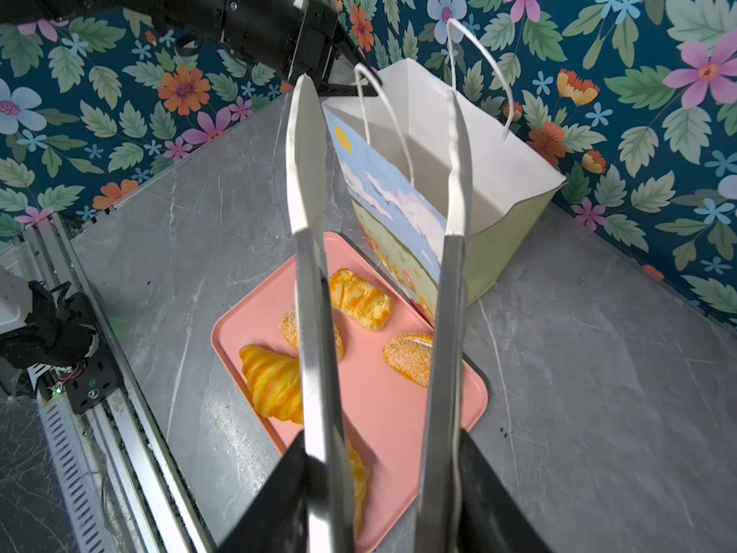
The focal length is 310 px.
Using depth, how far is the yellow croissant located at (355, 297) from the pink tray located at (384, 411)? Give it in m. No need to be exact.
Roughly 0.16 m.
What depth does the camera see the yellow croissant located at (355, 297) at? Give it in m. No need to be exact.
Roughly 0.48 m.
